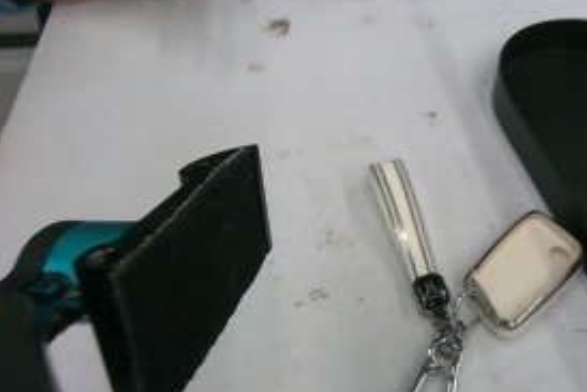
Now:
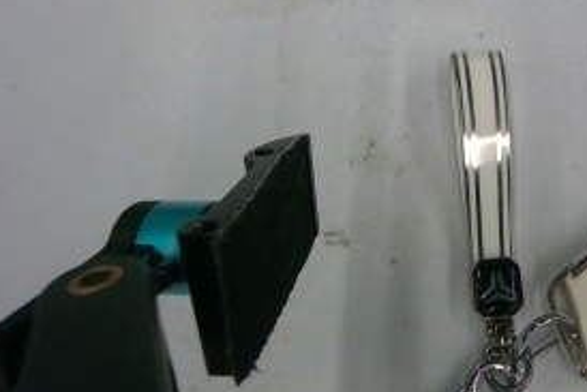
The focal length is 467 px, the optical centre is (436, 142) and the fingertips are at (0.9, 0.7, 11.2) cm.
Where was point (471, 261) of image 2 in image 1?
[410, 282]
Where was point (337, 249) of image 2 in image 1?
[320, 301]
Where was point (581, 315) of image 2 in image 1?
[487, 292]
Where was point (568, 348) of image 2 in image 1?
[488, 318]
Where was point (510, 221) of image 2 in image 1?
[430, 252]
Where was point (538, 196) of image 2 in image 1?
[445, 239]
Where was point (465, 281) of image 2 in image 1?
[410, 296]
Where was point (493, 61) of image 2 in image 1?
[396, 164]
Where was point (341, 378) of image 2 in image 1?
[340, 383]
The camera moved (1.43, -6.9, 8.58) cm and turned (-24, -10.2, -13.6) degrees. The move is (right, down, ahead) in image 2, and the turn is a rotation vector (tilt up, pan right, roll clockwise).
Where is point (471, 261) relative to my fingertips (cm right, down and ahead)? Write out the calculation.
Same point in image 1: (410, 282)
Lens distortion: small
Without the rotation = (410, 282) rotated by (24, 10.2, 13.6) degrees = (485, 84)
Shift in y = 84 - 261 = -177 px
Pixels from centre = 84 - 142 = -58 px
Depth = (focal length × move down - pixels from centre × move ahead) / shift = (467 × (-6.9) - (-58) × 8.58) / (-177) = (-3222.3 - (-497.64)) / (-177) = -2724.66 / (-177) = 15.4 cm
Right of the camera = (x - centre x) × depth / focal length = (471 - 436) × 15.4 / 467 = 1.2 cm
Down from the camera = (y - centre y) × depth / focal length = (261 - 142) × 15.4 / 467 = 3.9 cm
Offset = (right, down, depth) - fingertips = (1.2, 3.9, 15.4) - (0.9, 0.7, 11.2) = (0.3, 3.2, 4.2) cm
Is that point where the fingertips would close? no
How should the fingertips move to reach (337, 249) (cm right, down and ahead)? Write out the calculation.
Same point in image 1: (320, 301)
Lens distortion: small
Without the rotation = (320, 301) rotated by (24, 10.2, 13.6) degrees = (400, 79)
Shift in y = 79 - 249 = -170 px
Pixels from centre = 79 - 142 = -63 px
Depth = (focal length × move down - pixels from centre × move ahead) / shift = (467 × (-6.9) - (-63) × 8.58) / (-170) = (-3222.3 - (-540.54)) / (-170) = -2681.76 / (-170) = 15.8 cm
Right of the camera = (x - centre x) × depth / focal length = (337 - 436) × 15.8 / 467 = -3.3 cm
Down from the camera = (y - centre y) × depth / focal length = (249 - 142) × 15.8 / 467 = 3.6 cm
Offset = (right, down, depth) - fingertips = (-3.3, 3.6, 15.8) - (0.9, 0.7, 11.2) = (-4.2, 2.9, 4.6) cm
Is that point where the fingertips would close? no
